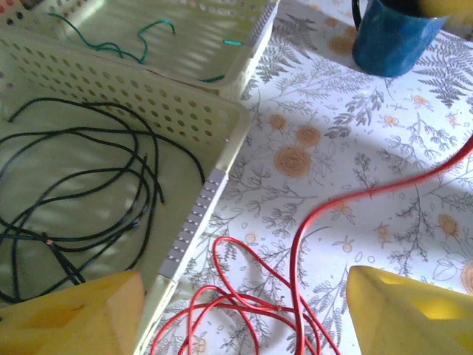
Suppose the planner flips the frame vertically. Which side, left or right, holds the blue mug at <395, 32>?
Right
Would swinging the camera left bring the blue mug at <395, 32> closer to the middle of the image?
No
